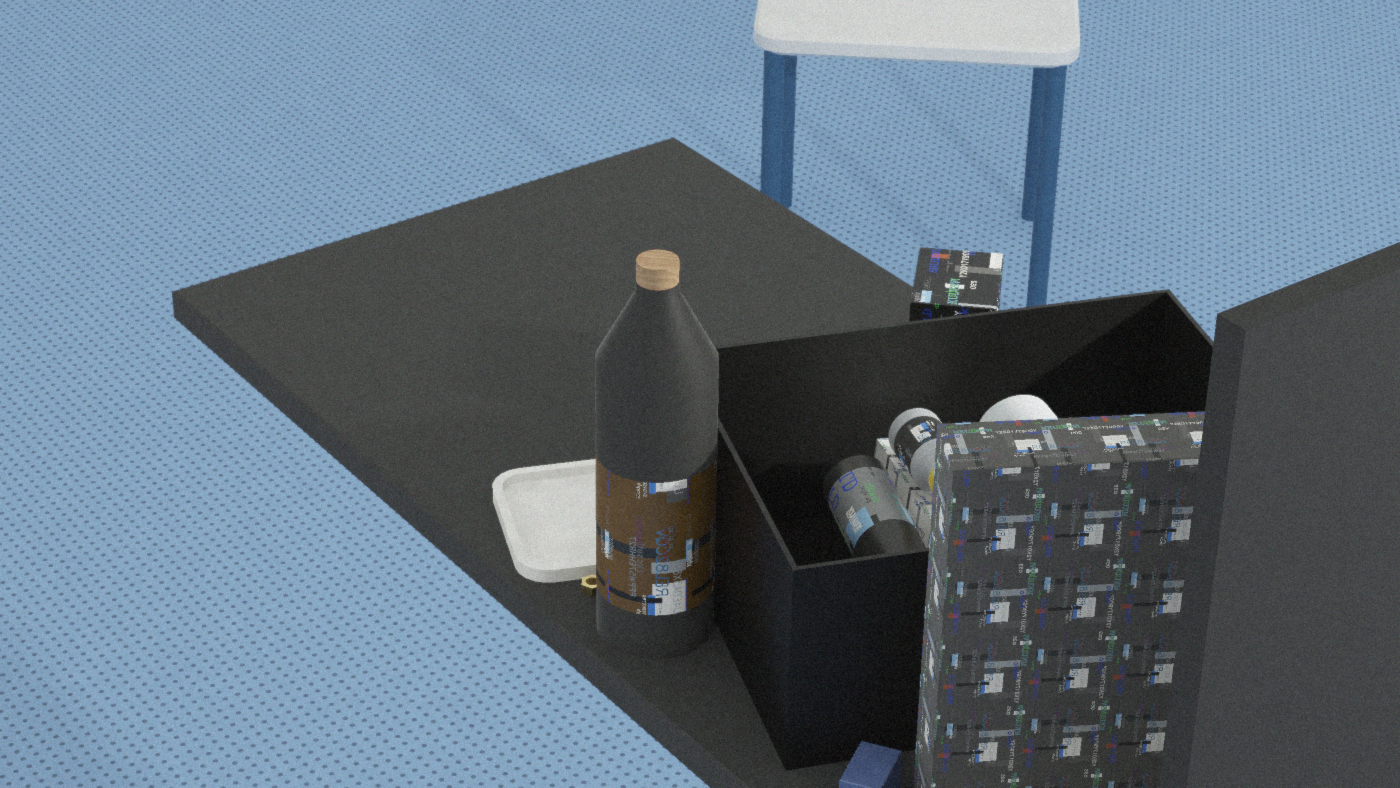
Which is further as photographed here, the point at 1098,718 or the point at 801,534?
the point at 801,534

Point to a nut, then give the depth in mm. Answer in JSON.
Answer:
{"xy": [589, 585], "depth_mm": 2191}

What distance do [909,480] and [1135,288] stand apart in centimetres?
214.5

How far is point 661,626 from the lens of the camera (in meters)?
2.11

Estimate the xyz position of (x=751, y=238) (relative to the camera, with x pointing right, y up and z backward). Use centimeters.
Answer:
(4.8, 14.5, -269.2)

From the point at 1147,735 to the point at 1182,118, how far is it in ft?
9.57

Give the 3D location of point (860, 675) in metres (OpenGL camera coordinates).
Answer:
(0.111, -0.194, -1.990)

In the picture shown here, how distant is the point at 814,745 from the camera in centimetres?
201.1

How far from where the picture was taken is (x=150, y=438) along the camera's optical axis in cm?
384.0

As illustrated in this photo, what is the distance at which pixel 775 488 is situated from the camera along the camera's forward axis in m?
2.26

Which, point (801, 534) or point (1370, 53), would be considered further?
point (1370, 53)

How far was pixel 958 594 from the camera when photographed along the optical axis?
1.85 metres

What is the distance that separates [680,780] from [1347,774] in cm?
162.9

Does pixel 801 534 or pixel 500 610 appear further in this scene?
pixel 500 610

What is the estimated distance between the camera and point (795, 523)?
2.28 metres

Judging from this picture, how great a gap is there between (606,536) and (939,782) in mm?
318

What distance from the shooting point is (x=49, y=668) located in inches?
133.93

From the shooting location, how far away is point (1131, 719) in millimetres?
1925
